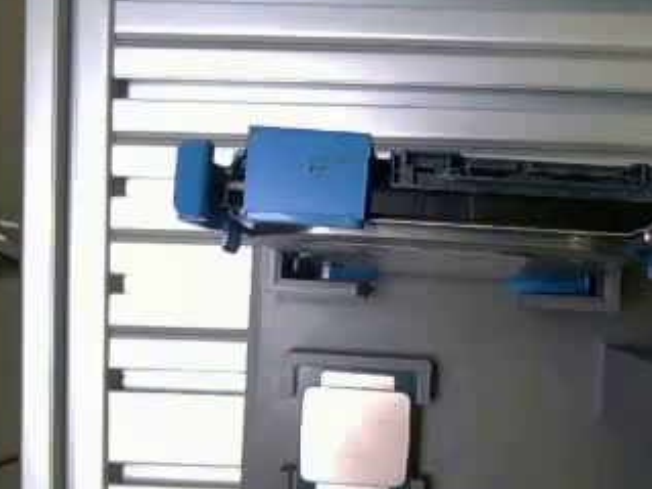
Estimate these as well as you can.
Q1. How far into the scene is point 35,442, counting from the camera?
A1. 34.8 centimetres

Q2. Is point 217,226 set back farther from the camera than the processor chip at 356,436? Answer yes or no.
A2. No

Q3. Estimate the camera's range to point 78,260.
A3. 35.2 centimetres

